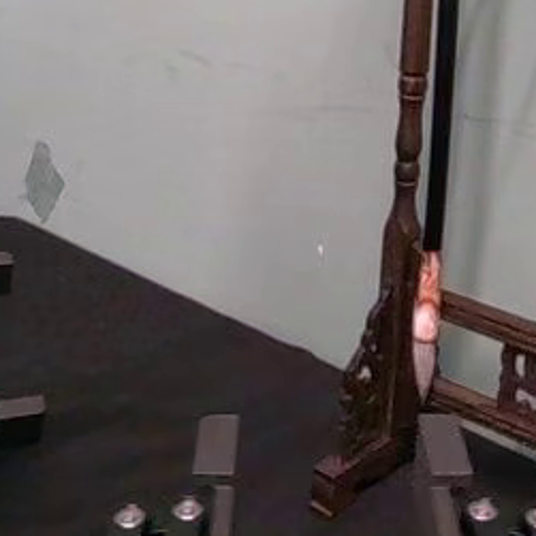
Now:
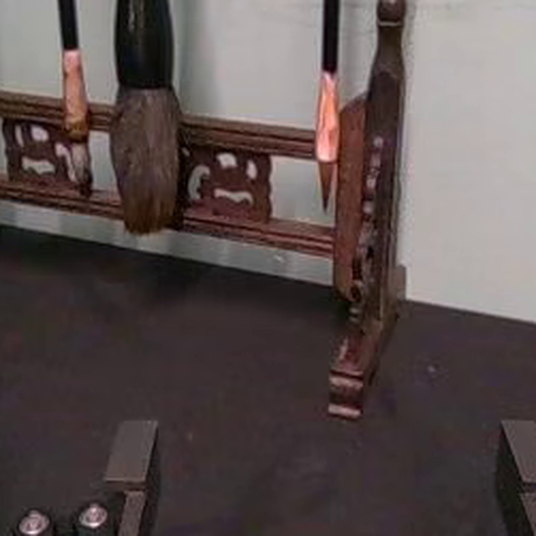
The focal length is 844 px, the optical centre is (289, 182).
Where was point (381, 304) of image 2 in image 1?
out of view
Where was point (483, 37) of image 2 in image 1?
out of view
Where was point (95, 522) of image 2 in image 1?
on the gripper
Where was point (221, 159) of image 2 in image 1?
out of view
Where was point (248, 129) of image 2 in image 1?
out of view
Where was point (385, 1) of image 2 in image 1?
out of view
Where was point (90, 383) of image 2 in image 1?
out of view
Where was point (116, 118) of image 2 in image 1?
out of view
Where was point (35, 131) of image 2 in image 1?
out of view
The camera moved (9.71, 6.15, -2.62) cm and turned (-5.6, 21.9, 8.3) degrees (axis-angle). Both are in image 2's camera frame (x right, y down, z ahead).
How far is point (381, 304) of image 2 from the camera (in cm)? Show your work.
In image 1: out of view, so can't triangulate
Estimated depth ≈ 37.4 cm
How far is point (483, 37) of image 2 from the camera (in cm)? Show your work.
In image 1: out of view, so can't triangulate
Estimated depth ≈ 37.4 cm
